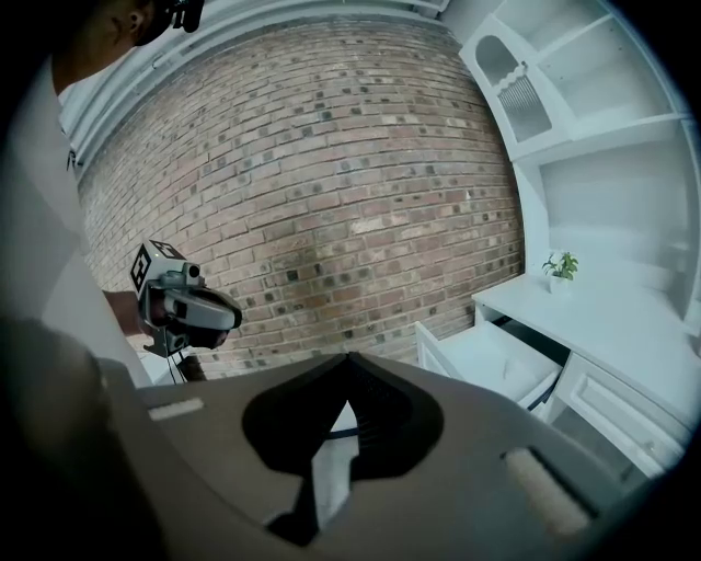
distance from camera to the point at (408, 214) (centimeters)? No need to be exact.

About 60 cm from the camera.

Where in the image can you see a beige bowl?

This photo doesn't show any beige bowl.

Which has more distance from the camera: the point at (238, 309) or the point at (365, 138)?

The point at (365, 138) is deeper.

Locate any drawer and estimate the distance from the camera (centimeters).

(482, 357), 45 cm

